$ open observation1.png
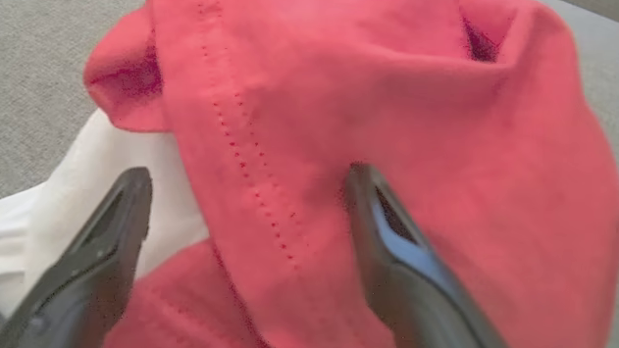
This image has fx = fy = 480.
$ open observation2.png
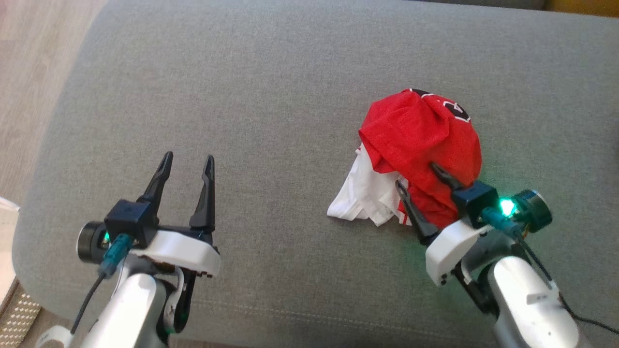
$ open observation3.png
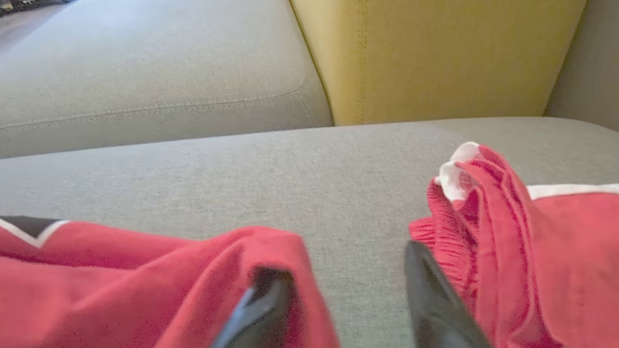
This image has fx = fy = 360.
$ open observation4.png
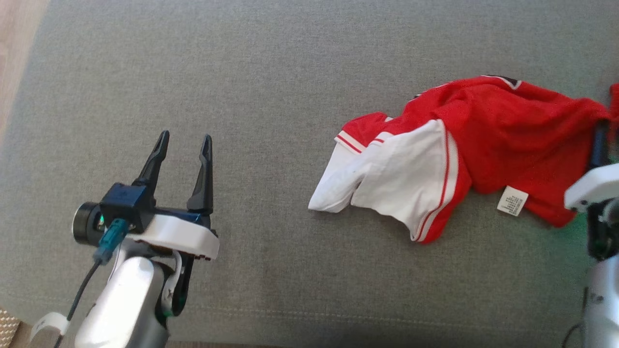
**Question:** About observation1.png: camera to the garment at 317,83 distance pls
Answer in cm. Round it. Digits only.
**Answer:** 10

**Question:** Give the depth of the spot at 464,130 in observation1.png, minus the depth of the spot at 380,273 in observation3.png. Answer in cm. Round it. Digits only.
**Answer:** -8

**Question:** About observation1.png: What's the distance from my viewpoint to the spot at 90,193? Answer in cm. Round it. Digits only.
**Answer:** 13

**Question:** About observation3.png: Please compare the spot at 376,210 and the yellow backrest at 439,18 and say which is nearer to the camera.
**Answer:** spot at 376,210

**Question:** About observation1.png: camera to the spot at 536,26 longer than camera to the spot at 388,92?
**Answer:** yes

